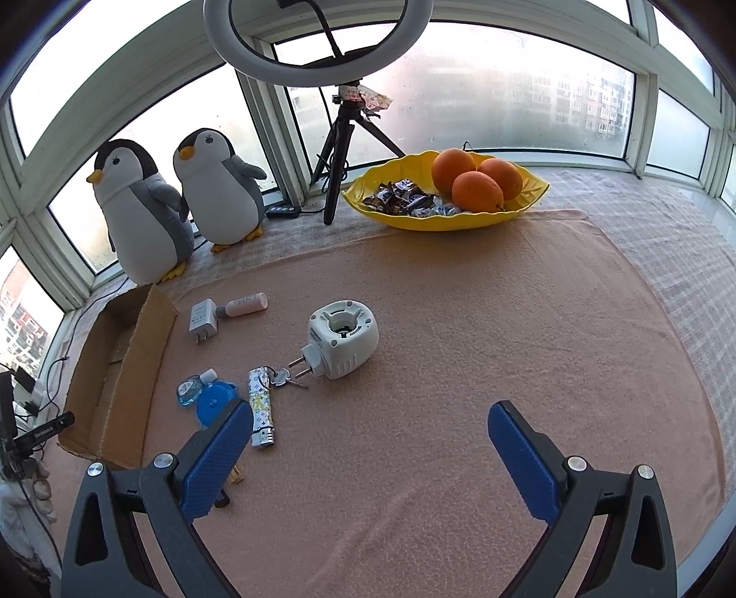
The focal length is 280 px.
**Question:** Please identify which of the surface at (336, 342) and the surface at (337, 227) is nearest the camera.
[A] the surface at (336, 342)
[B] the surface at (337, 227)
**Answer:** A

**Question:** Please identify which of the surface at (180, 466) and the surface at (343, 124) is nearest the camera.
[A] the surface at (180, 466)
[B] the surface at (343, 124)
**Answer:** A

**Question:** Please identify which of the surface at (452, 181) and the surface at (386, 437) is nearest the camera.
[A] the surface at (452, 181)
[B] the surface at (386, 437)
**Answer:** B

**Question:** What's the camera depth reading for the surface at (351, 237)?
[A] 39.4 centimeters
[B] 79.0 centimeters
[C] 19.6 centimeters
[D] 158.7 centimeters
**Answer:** A

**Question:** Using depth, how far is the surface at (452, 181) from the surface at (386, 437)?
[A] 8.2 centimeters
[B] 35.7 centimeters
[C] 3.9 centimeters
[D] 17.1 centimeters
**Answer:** B

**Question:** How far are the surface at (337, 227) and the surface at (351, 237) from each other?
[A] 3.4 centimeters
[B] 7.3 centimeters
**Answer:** A

